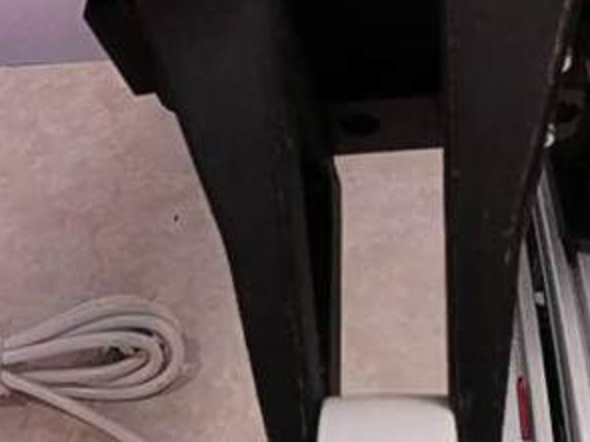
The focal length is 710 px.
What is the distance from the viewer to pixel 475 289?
0.08 metres

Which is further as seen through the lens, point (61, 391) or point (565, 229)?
point (565, 229)

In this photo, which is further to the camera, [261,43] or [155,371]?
[155,371]

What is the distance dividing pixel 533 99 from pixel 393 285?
1.124 feet

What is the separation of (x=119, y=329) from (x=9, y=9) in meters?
0.52

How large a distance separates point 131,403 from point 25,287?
0.12 meters

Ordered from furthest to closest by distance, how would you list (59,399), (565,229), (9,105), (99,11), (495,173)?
(9,105), (565,229), (59,399), (99,11), (495,173)

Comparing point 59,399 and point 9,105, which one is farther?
point 9,105

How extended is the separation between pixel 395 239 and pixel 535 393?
5.25 inches

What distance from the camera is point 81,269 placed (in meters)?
0.44

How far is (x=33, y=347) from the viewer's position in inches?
13.97

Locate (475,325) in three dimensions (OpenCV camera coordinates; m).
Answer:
(0.021, 0.012, 0.081)

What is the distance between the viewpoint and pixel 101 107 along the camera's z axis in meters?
0.59

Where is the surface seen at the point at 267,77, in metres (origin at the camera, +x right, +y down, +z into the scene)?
(-0.004, -0.018, 0.088)

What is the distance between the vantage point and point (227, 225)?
0.09 m

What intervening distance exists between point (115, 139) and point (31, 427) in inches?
10.29

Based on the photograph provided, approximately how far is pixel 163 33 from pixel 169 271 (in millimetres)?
353

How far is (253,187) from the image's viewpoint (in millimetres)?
87

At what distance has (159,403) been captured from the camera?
0.36 meters

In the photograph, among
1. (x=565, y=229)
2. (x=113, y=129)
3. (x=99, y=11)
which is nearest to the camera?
(x=99, y=11)

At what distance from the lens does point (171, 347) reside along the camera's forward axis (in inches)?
14.29

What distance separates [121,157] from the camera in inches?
20.98

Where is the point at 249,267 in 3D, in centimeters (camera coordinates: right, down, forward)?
(-0.6, 0.6, 8.6)
